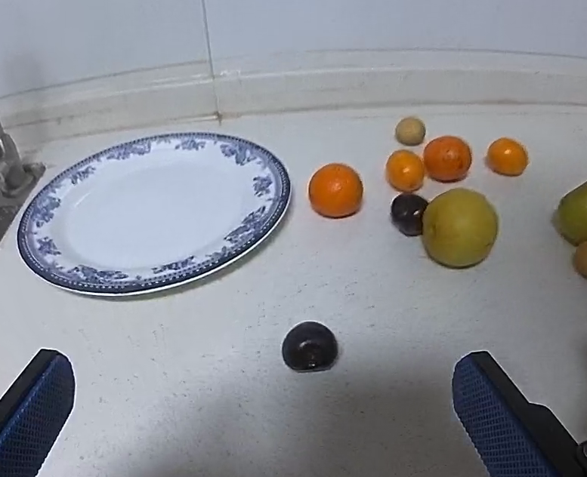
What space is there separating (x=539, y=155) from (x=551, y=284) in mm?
190

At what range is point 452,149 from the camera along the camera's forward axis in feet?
1.163

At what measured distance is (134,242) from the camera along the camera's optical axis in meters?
0.318

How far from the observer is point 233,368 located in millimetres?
236

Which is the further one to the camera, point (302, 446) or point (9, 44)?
point (9, 44)

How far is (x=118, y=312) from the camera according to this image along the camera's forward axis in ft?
0.880

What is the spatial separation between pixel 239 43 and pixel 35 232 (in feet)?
0.930

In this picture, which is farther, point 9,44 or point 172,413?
point 9,44

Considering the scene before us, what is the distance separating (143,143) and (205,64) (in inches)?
4.55

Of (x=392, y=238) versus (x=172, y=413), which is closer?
(x=172, y=413)

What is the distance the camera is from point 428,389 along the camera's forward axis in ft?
0.726

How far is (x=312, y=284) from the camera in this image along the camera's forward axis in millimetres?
285

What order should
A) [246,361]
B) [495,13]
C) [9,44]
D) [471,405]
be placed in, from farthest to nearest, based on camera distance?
[495,13] → [9,44] → [246,361] → [471,405]

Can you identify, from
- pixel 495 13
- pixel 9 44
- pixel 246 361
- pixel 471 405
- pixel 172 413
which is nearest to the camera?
pixel 471 405

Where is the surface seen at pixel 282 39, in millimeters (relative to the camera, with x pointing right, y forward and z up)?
(-10, 458, 209)

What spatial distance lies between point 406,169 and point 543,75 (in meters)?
0.299

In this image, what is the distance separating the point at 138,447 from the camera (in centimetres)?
19.8

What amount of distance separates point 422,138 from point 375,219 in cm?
12.8

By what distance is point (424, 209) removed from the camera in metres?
0.308

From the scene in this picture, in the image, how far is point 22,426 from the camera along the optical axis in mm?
75

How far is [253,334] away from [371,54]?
0.354 meters

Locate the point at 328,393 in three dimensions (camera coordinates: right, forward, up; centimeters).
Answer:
(1.8, 22.4, -7.8)

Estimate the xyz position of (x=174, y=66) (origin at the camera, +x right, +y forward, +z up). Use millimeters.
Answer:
(-126, 464, 185)
